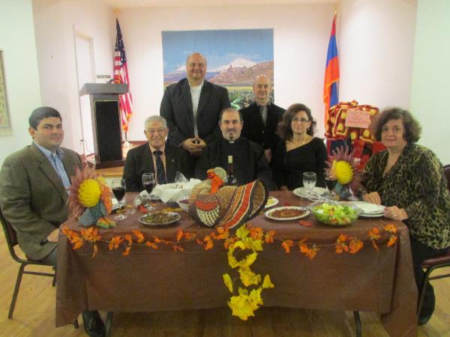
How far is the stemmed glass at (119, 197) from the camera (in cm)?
181.2
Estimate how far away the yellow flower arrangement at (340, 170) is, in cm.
197.3
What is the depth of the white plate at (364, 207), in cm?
181.6
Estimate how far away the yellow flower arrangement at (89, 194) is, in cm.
163.3
